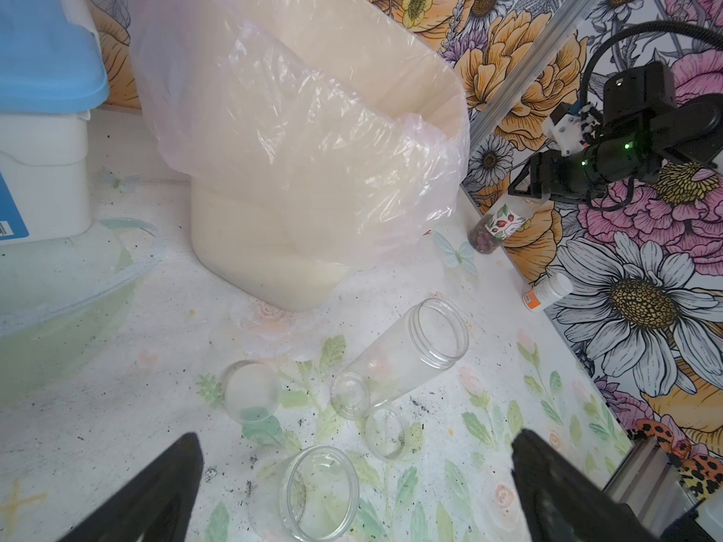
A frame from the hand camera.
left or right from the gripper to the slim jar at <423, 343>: Right.
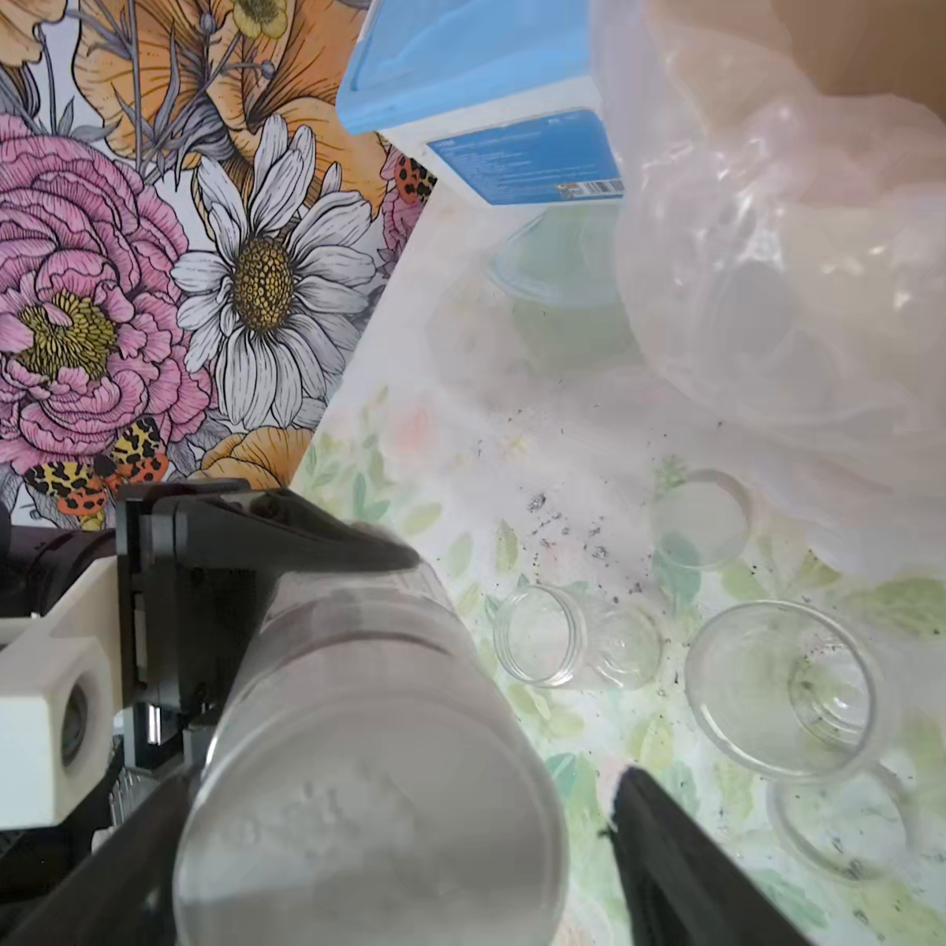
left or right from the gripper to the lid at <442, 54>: Right.
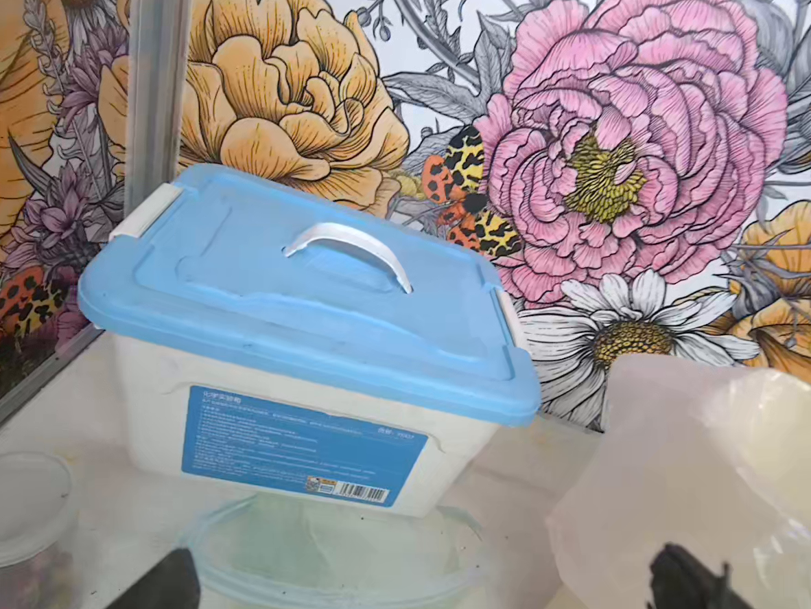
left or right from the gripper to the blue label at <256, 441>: Left.
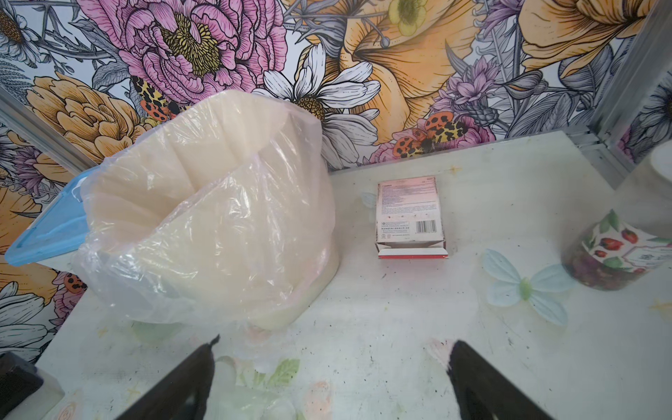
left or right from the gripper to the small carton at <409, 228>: Right.
